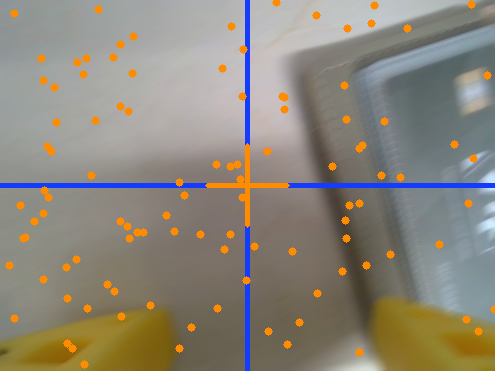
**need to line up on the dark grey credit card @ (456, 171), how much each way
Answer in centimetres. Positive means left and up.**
(-5.4, 3.8)

